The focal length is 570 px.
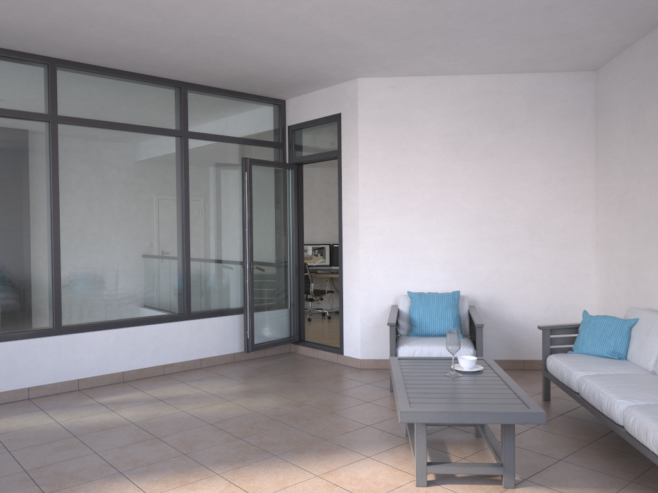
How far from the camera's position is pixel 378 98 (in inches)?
222

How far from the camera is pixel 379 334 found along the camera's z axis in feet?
18.6

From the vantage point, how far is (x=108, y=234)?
525cm

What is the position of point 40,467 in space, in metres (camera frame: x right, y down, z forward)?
(-1.69, 1.30, 3.34)

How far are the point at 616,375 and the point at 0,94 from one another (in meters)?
5.10

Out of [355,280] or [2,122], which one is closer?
[2,122]

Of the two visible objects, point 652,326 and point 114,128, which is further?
point 114,128

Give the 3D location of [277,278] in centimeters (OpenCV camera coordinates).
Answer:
(-56, 35, 625)

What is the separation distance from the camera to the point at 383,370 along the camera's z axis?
5652mm

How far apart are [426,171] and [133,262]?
2958mm

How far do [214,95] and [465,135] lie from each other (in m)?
2.61

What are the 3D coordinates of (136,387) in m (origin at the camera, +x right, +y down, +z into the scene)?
(-1.72, 1.26, 5.10)

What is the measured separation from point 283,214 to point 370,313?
1.52m

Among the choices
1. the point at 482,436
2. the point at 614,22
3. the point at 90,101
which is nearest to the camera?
the point at 482,436

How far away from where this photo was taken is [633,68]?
4.71 m

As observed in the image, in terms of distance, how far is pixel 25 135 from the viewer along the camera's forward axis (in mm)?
4784

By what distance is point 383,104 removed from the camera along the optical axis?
18.5 ft

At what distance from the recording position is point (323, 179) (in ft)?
34.6

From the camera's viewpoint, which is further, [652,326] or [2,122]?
[2,122]

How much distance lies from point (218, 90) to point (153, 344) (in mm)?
2679

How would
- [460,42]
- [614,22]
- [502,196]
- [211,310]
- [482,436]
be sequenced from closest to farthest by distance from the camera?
[482,436]
[614,22]
[460,42]
[502,196]
[211,310]

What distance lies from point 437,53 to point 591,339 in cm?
265

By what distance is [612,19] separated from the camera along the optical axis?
4.17 meters
